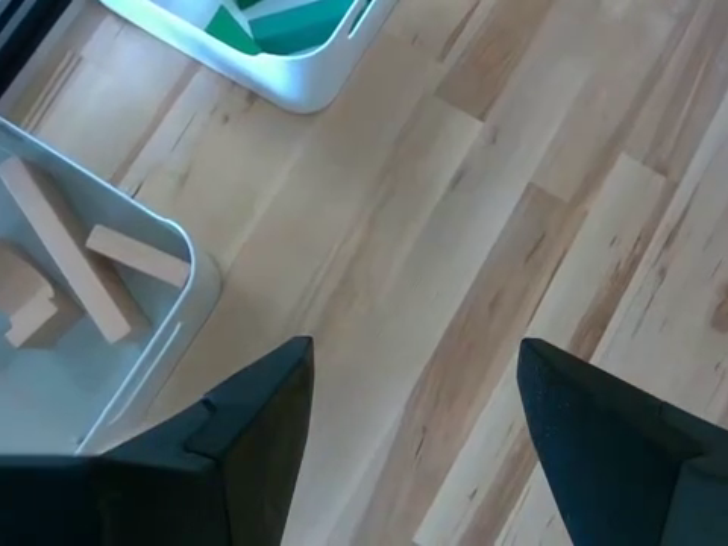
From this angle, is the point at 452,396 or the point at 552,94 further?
the point at 552,94

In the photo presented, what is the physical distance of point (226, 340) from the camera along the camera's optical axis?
0.989 ft

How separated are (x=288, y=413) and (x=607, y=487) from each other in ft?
0.170

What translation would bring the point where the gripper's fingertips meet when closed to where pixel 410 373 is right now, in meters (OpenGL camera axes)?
(0.015, -0.042, -0.191)

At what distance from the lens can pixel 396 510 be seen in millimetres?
291

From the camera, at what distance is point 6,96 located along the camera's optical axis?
319 mm

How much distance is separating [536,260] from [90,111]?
0.982ft

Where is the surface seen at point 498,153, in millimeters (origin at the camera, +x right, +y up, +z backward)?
(87, 77, -316)

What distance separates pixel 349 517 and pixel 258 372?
243 mm

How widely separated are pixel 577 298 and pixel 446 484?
141 mm

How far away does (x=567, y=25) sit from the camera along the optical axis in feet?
1.075

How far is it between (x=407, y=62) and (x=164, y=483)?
32.4 centimetres

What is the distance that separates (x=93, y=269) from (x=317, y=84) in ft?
0.528

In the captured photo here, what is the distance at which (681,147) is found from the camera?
317 millimetres

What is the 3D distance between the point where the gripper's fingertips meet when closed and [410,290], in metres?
0.197

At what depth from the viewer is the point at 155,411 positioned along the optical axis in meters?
0.296

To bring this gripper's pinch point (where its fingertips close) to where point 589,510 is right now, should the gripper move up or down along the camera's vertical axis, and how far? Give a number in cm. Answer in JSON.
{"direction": "down", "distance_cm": 1.9}

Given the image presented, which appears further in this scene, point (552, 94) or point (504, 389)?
point (552, 94)

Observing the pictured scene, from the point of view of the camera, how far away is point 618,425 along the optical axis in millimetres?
70

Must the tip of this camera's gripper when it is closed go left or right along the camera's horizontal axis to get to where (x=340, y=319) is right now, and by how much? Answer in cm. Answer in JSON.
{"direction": "left", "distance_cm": 2.8}

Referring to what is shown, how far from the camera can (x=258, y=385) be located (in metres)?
0.079

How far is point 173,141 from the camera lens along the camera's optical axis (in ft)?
1.036

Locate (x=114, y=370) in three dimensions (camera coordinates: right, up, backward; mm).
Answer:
(-147, -58, -293)

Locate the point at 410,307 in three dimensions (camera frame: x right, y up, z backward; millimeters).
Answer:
(29, -21, -304)
